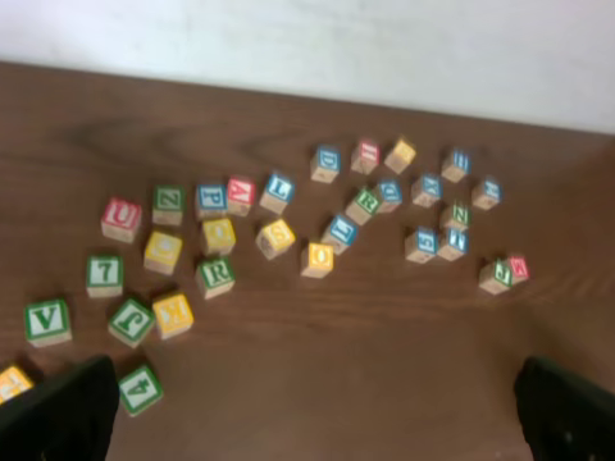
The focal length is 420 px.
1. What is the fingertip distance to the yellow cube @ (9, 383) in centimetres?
Approximately 34 centimeters.
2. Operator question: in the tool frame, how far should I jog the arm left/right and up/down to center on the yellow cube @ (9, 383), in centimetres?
24 centimeters to the left and 18 centimeters down.
